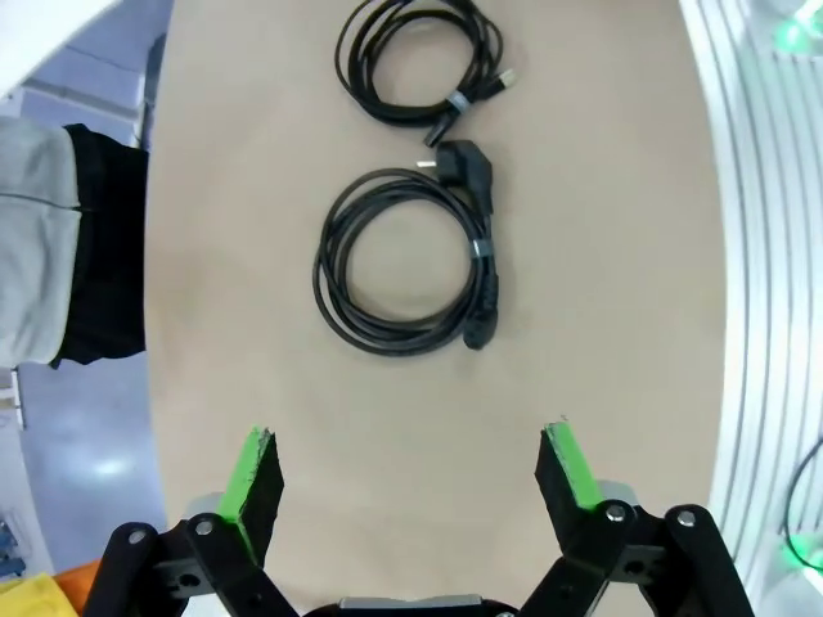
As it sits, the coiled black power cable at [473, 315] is 22 mm tall.
